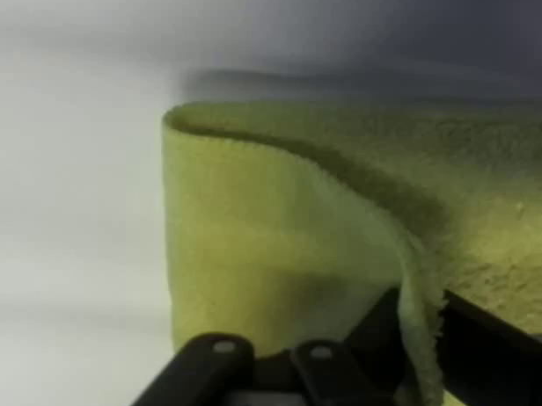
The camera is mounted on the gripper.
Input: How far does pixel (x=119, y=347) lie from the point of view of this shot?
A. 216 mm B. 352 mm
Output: A. 216 mm
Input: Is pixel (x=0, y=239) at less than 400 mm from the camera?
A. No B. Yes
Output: B. Yes
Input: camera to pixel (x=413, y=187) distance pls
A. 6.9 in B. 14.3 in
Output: A. 6.9 in
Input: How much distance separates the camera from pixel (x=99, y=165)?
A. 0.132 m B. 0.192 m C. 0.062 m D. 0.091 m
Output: B. 0.192 m
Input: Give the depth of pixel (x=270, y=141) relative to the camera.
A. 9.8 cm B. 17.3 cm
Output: B. 17.3 cm
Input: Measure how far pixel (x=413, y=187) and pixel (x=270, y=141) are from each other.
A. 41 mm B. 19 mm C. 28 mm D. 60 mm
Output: A. 41 mm
